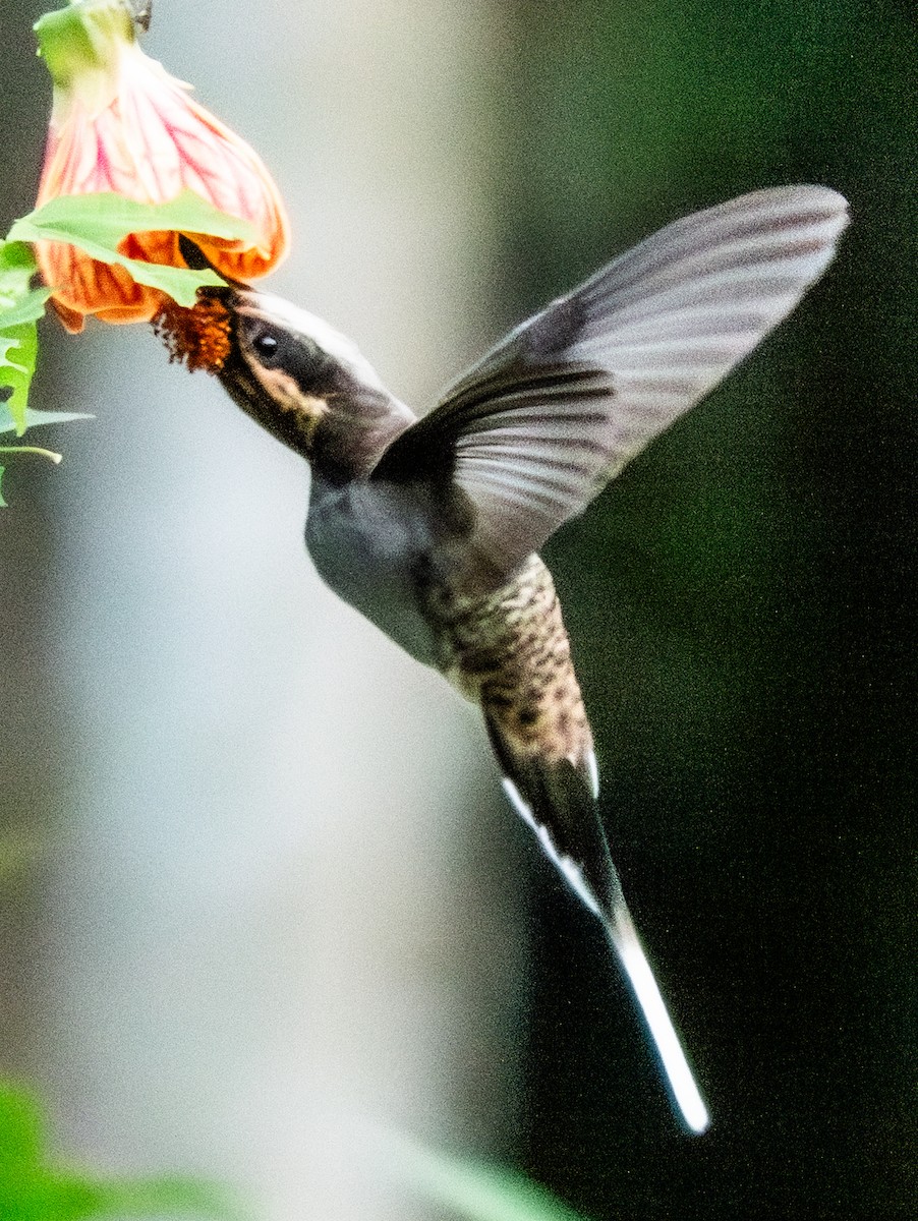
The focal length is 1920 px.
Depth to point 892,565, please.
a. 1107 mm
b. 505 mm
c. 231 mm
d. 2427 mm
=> c
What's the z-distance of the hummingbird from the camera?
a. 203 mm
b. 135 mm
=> a
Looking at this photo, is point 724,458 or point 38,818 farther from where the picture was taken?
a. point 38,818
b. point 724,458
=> a
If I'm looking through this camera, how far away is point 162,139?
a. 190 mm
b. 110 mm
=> a
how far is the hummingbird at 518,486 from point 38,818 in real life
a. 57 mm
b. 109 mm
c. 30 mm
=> b
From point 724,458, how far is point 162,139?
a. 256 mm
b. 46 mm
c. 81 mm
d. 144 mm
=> c
